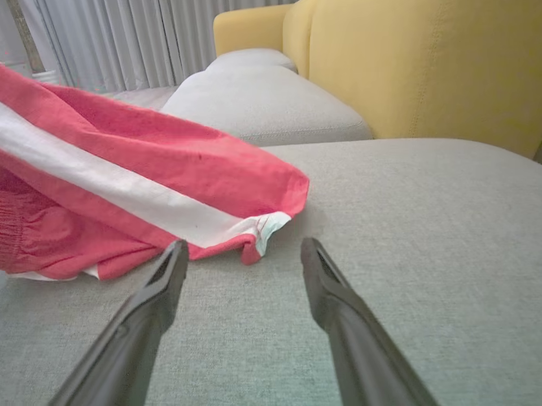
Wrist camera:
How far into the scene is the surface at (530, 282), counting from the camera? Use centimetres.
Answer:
19.5 cm
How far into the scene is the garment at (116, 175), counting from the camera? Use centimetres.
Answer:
19.3 cm
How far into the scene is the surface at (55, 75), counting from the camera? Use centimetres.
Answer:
268.6 cm
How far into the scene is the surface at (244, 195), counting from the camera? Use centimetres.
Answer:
22.0 cm
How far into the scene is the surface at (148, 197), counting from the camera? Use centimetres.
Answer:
19.7 cm
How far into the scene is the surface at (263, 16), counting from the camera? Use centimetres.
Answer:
246.4 cm
